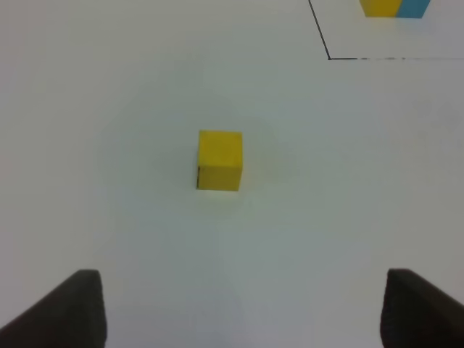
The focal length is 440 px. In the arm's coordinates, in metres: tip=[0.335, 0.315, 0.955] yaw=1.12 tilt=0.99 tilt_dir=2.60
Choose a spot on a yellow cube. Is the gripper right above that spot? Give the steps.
Yellow cube: pixel (219, 160)
Going straight down, the gripper lands: below the image
Offset right in the image ~ 0.008 m
Offset up in the image ~ 0.173 m
Image right, in the arm's axes = (cos(yaw), sin(yaw)) = (cos(1.12), sin(1.12)) = (0.436, 0.900)
Image up, in the arm's axes = (-sin(yaw), cos(yaw)) = (-0.900, 0.436)
Move = offset right * image right + offset up * image up = 0.008 * (0.436, 0.900) + 0.173 * (-0.900, 0.436) = (-0.152, 0.083) m
New position = tip + move = (0.335, 0.315) + (-0.152, 0.083) = (0.183, 0.398) m
Length of the move = sqrt((-0.152)**2 + 0.083**2) = 0.173 m
Lined up (within 0.02 m)? 0.173 >= 0.02, so no
